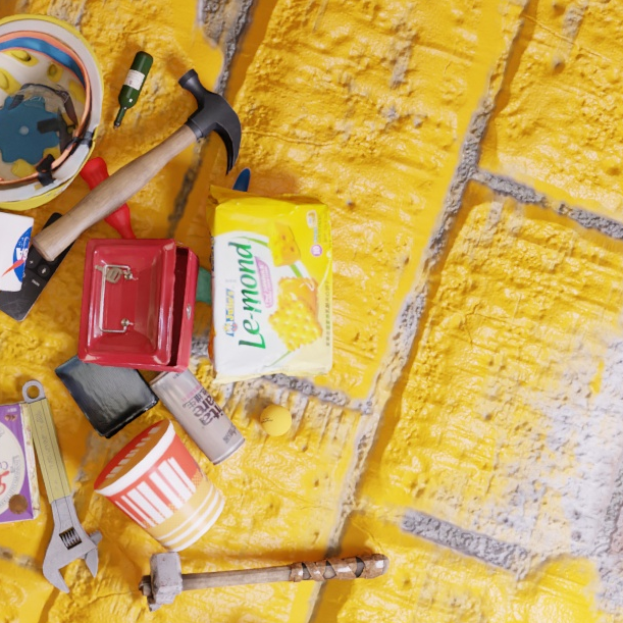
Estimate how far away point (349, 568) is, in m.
1.15
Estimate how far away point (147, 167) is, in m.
1.15
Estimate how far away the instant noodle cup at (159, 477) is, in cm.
115.6
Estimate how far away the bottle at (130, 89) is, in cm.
120.7
